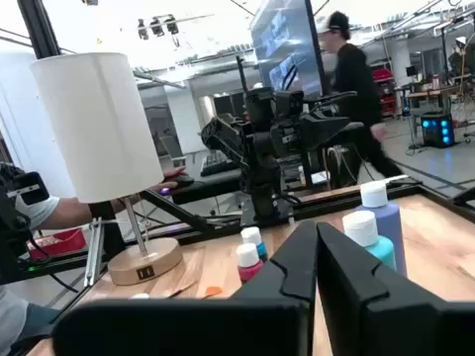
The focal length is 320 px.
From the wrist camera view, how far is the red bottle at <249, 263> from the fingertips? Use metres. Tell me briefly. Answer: Looks like 0.315 metres.
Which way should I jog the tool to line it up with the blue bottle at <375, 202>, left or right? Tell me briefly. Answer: Should be right.
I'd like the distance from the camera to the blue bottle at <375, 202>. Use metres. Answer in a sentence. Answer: It's 0.341 metres away.
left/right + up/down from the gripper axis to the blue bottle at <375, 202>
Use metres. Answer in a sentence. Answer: It's 0.084 metres right and 0.087 metres down in the gripper's frame.
